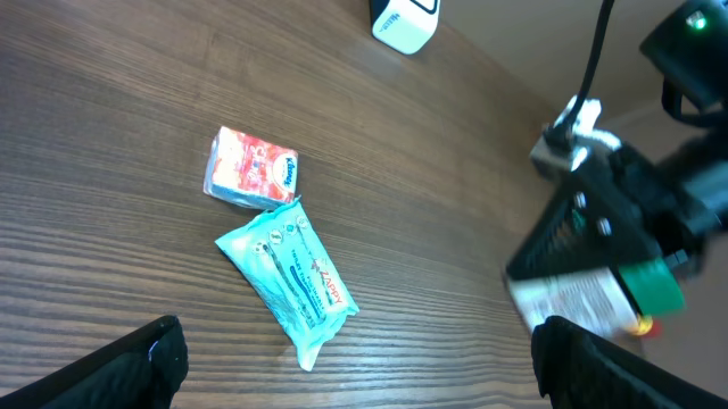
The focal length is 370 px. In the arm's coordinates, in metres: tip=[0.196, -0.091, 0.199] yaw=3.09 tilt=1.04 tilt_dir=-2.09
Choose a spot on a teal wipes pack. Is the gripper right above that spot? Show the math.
Teal wipes pack: at (274, 249)
Spot straight below the gripper: (170, 353)
Error right in the picture ≈ 0.055 m
Error up in the picture ≈ 0.078 m
Picture right, in the arm's axes = (cos(yaw), sin(yaw)) = (cos(3.09), sin(3.09)) = (-0.999, 0.052)
Picture up, in the arm's axes = (-sin(yaw), cos(yaw)) = (-0.052, -0.999)
Move = error right * picture right + error up * picture up = 0.055 * (-0.999, 0.052) + 0.078 * (-0.052, -0.999) = (-0.059, -0.075) m
New position = tip + move = (0.196, -0.091) + (-0.059, -0.075) = (0.137, -0.166) m
Distance to move = sqrt((-0.059)^2 + (-0.075)^2) = 0.095 m
Lined up (within 0.02 m)? 0.095 >= 0.02, so no
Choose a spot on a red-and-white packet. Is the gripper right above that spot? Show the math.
Red-and-white packet: at (251, 175)
Spot straight below the gripper: (170, 353)
Error right in the picture ≈ 0.029 m
Error up in the picture ≈ 0.137 m
Picture right, in the arm's axes = (cos(yaw), sin(yaw)) = (cos(3.09), sin(3.09)) = (-0.999, 0.052)
Picture up, in the arm's axes = (-sin(yaw), cos(yaw)) = (-0.052, -0.999)
Move = error right * picture right + error up * picture up = 0.029 * (-0.999, 0.052) + 0.137 * (-0.052, -0.999) = (-0.036, -0.135) m
New position = tip + move = (0.196, -0.091) + (-0.036, -0.135) = (0.160, -0.226) m
Distance to move = sqrt((-0.036)^2 + (-0.135)^2) = 0.140 m
Lined up (within 0.02 m)? 0.140 >= 0.02, so no
